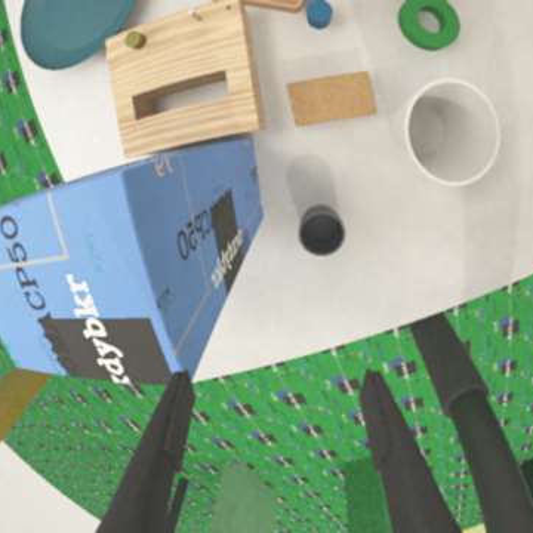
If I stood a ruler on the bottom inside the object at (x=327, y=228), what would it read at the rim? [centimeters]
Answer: 4
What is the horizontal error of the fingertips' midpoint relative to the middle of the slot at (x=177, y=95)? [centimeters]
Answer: 16
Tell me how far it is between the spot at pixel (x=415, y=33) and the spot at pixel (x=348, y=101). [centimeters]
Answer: 11
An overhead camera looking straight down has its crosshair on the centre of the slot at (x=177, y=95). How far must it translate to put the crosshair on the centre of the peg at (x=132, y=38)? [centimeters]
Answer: 7
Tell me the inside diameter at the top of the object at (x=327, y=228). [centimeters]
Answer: 4
